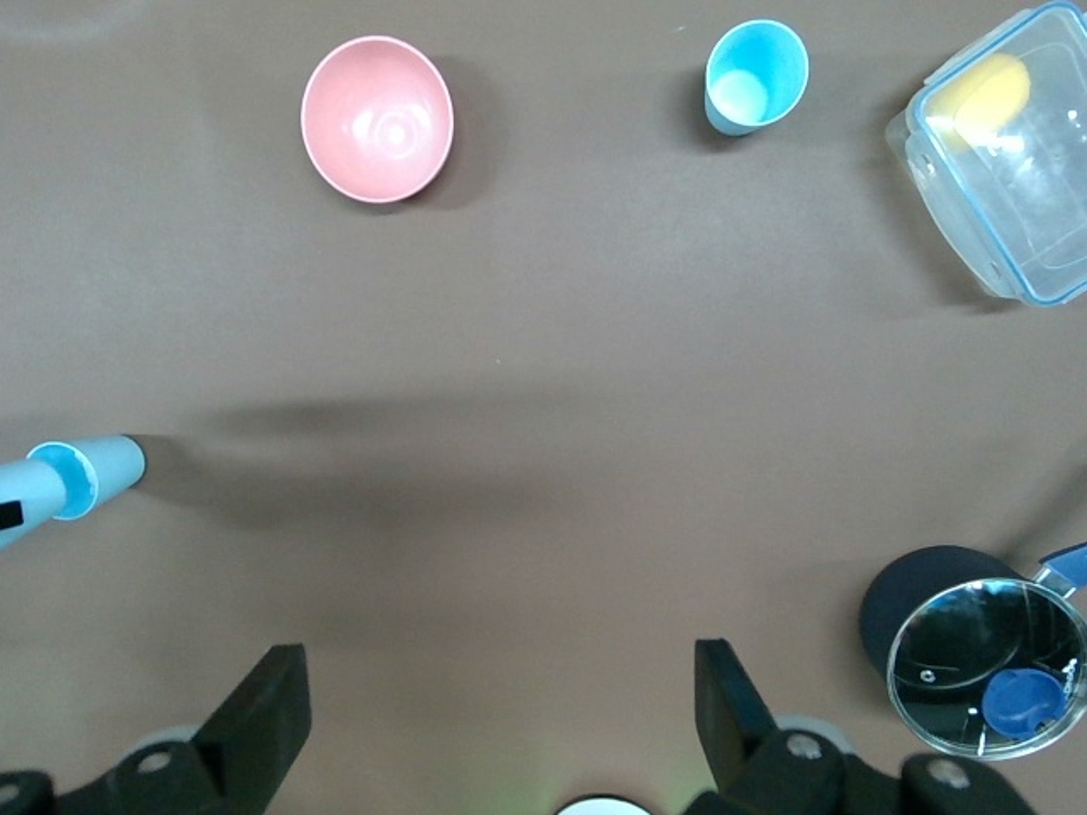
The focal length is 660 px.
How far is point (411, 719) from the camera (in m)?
0.72
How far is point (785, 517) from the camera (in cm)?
64.0
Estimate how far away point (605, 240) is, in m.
0.61
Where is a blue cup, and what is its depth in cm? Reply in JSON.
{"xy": [756, 68], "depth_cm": 55.7}
